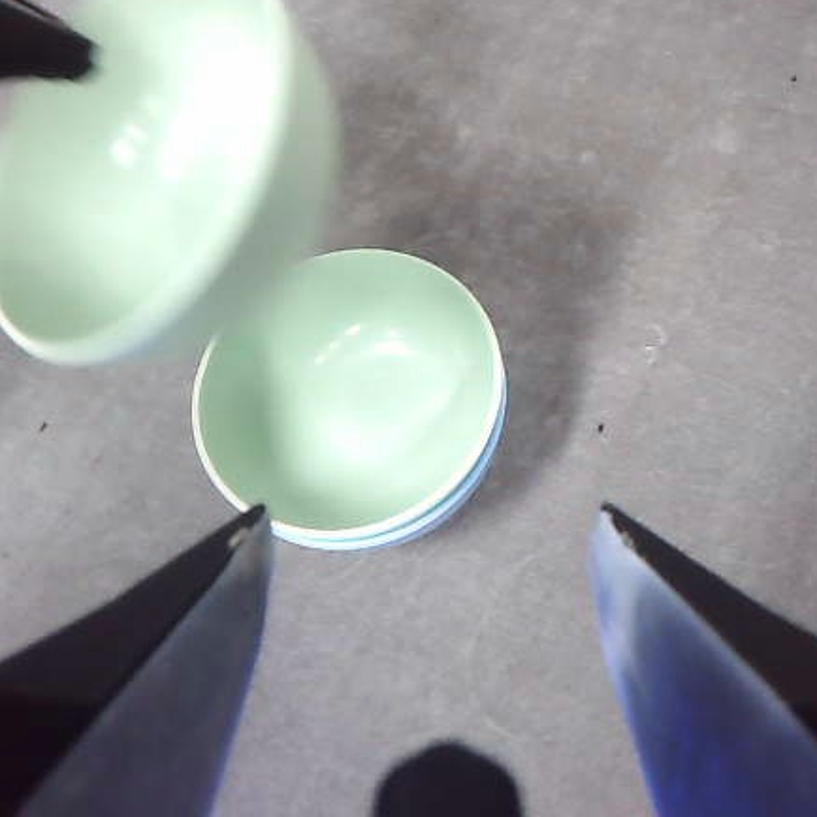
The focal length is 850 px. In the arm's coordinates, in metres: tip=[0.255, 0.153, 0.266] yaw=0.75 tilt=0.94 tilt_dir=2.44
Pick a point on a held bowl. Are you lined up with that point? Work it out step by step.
Held bowl: at (149, 160)
Going straight down, the gripper lands at: (527, 756)
Error right in the picture ~ -0.129 m
Error up in the picture ~ 0.198 m
Picture right, in the arm's axes = (cos(yaw), sin(yaw)) = (cos(0.75), sin(0.75)) = (0.732, 0.682)
Picture up, in the arm's axes = (-sin(yaw), cos(yaw)) = (-0.682, 0.732)
Move = error right * picture right + error up * picture up = -0.129 * (0.732, 0.682) + 0.198 * (-0.682, 0.732) = (-0.229, 0.057) m
Goal = tip + move = (0.255, 0.153) + (-0.229, 0.057) = (0.026, 0.210) m
Distance to move = sqrt((-0.229)**2 + 0.057**2) = 0.236 m
Lined up (within 0.02 m)? 0.236 >= 0.02, so no
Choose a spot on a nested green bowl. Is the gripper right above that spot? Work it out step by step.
Nested green bowl: at (349, 388)
Going straight down, the gripper lands at: (527, 756)
Error right in the picture ~ -0.079 m
Error up in the picture ~ 0.168 m
Picture right, in the arm's axes = (cos(yaw), sin(yaw)) = (cos(0.75), sin(0.75)) = (0.732, 0.682)
Picture up, in the arm's axes = (-sin(yaw), cos(yaw)) = (-0.682, 0.732)
Move = error right * picture right + error up * picture up = -0.079 * (0.732, 0.682) + 0.168 * (-0.682, 0.732) = (-0.172, 0.069) m
Goal = tip + move = (0.255, 0.153) + (-0.172, 0.069) = (0.083, 0.222) m
Distance to move = sqrt((-0.172)**2 + 0.069**2) = 0.185 m
Lined up (within 0.02 m)? 0.185 >= 0.02, so no
